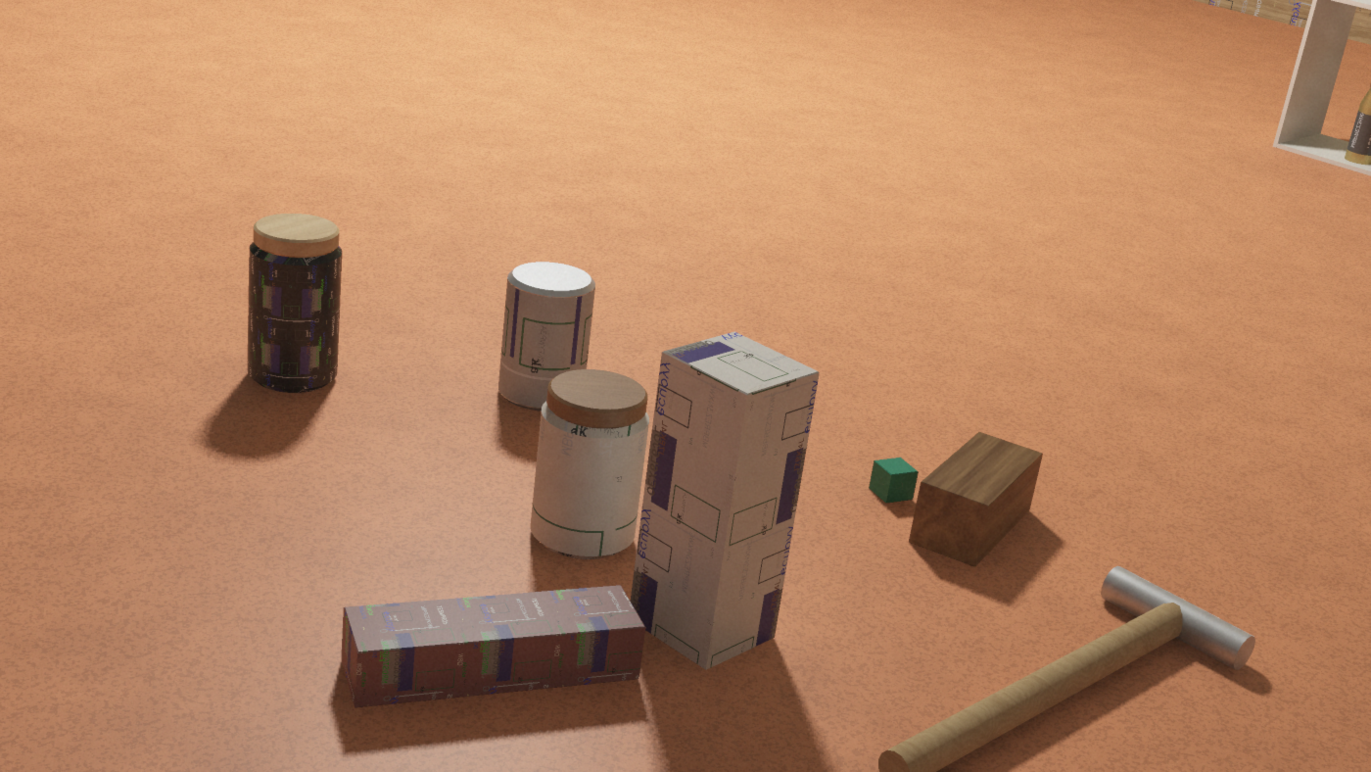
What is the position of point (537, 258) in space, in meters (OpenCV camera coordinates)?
(-0.157, -0.135, 1.741)

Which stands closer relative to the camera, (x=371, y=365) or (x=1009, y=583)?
(x=1009, y=583)

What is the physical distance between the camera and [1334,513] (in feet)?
4.611

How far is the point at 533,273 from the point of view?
4.539 feet

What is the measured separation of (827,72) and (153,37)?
1.060m

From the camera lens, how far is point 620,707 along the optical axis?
1.021 meters

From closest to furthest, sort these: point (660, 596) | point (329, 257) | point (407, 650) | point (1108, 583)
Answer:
point (407, 650) < point (660, 596) < point (1108, 583) < point (329, 257)

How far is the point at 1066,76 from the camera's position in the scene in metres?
2.931

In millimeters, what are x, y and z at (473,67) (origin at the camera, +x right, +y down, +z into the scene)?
(-317, -476, 2464)

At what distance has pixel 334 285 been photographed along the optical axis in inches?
53.21

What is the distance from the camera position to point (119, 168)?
1.842 m

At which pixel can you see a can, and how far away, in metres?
[543,329], 1.364 metres

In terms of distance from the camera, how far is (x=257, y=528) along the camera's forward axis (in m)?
1.164

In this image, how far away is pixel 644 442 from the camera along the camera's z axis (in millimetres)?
1167

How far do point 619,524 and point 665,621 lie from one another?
10.8 centimetres

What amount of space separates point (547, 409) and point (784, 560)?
0.203m

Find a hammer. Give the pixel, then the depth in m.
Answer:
(1075, 671), 1.081 m

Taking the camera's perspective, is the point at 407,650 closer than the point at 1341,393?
Yes

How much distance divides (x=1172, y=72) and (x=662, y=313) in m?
1.801
